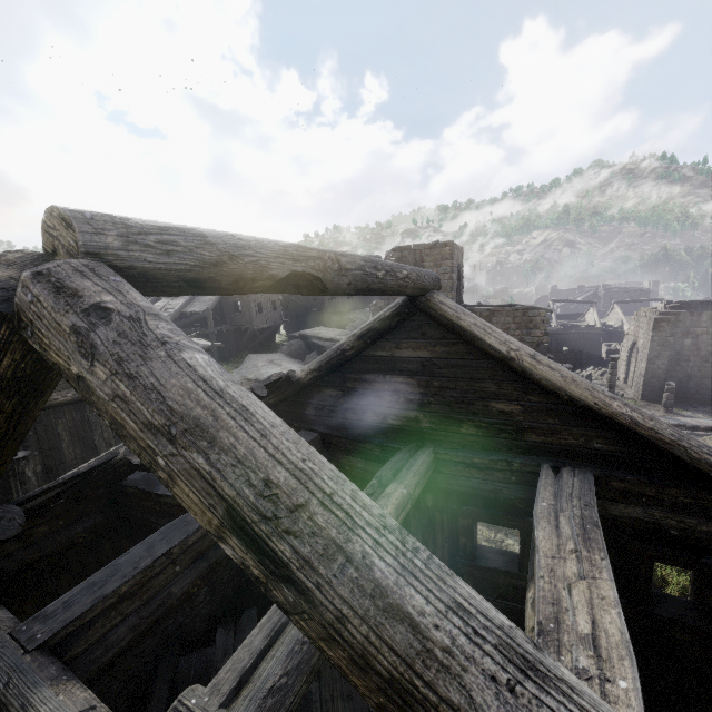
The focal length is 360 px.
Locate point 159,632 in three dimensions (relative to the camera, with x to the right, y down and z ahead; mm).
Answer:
(-3792, 5339, 6875)

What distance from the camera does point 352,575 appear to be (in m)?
1.01

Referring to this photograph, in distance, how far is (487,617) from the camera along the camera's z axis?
1.03 meters

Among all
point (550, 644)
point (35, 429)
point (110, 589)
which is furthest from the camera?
point (35, 429)

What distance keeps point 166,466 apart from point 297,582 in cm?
58

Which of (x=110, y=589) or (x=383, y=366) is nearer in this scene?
(x=110, y=589)

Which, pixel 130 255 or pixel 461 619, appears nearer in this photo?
pixel 461 619

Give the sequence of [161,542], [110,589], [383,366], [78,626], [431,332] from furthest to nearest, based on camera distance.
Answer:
[383,366], [431,332], [161,542], [110,589], [78,626]

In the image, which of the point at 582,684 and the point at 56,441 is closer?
the point at 582,684

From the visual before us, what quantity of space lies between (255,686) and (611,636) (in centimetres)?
265

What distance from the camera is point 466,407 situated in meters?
5.57

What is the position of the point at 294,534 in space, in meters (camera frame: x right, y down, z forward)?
(-0.18, 0.53, 1.05)

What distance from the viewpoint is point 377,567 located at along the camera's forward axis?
103 cm

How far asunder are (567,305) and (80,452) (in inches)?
2876

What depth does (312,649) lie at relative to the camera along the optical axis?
2.84 m

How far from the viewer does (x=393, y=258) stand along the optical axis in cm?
2514

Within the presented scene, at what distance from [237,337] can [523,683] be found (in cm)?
3149

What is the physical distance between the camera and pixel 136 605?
3.67 metres

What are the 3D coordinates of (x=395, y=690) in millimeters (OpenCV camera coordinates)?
(103, 876, 933)

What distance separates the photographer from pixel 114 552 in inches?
234

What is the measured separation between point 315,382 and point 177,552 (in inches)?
136

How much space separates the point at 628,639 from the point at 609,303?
214ft

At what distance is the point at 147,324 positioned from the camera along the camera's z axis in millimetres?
1427
